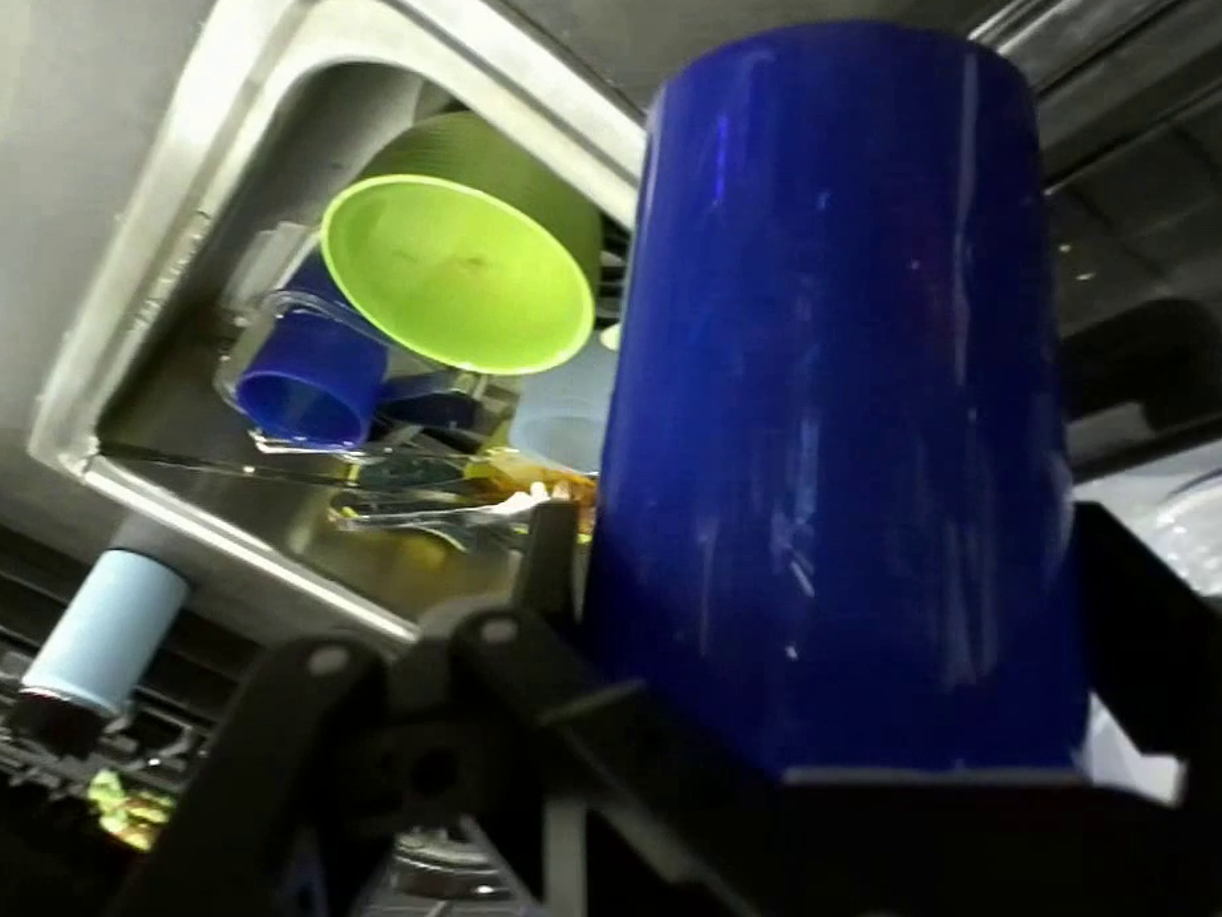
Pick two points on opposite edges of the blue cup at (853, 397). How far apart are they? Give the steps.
Actual size ≈ 6.4 cm
Endpoints: (611, 404), (1053, 393)
Apparent size = √((1053 − 611)² + (404 − 393)²) = 442 px
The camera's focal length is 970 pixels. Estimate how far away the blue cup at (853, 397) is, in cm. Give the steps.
Depth = focal length × actual size ÷ apparent size = 970 × 6.4 ÷ 442 = 14.0 cm
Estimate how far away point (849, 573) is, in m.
0.12
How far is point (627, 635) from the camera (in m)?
0.13
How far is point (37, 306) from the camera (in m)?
0.52
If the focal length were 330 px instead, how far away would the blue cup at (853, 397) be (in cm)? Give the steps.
Depth = focal length × actual size ÷ apparent size = 330 × 6.4 ÷ 442 = 4.8 cm
